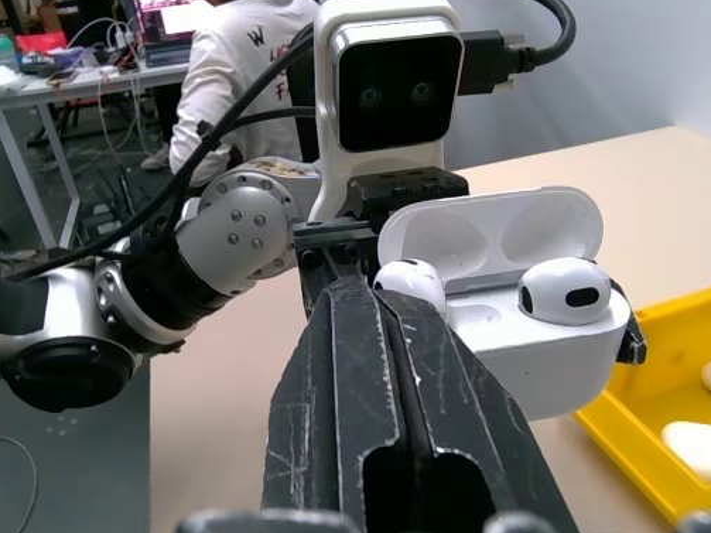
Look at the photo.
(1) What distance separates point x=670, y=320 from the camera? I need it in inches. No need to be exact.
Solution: 13 in.
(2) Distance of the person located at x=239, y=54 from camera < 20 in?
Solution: No.
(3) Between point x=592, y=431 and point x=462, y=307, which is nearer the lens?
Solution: Point x=462, y=307.
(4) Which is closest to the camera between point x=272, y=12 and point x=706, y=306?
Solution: Point x=706, y=306.
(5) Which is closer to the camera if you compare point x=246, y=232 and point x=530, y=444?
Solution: Point x=530, y=444.
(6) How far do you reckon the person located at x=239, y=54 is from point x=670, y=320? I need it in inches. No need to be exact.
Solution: 33 in.
